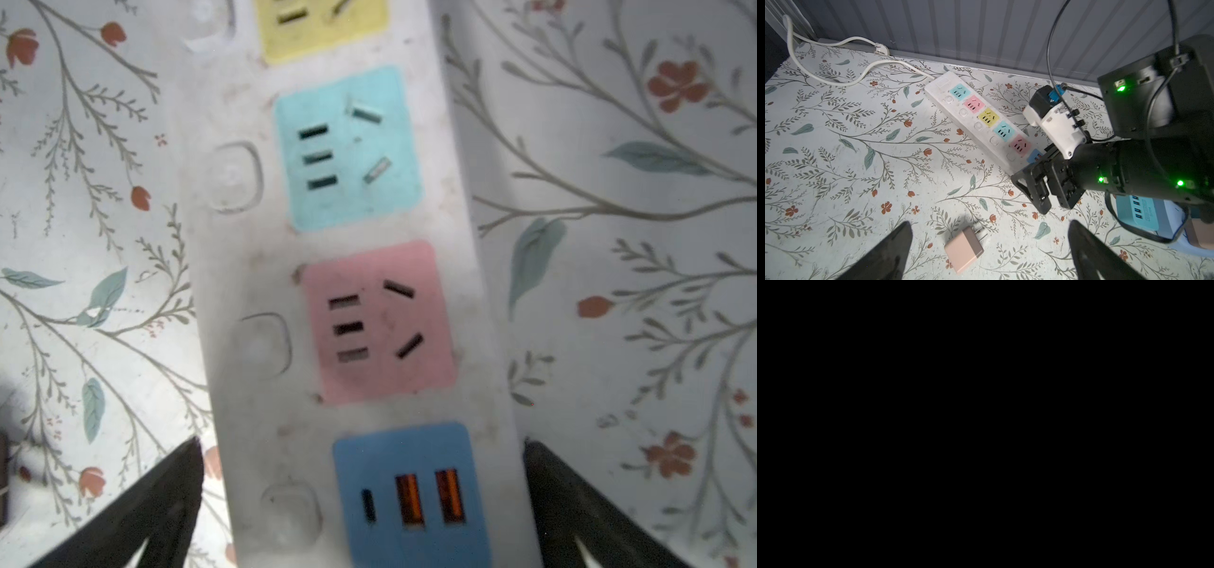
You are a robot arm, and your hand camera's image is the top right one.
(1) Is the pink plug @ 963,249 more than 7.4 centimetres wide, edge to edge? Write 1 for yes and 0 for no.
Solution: 0
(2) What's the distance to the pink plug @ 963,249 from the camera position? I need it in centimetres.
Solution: 22.3 centimetres
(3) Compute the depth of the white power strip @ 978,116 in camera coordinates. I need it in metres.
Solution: 0.320 metres
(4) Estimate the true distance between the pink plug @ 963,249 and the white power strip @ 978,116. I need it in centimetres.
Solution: 21.5 centimetres
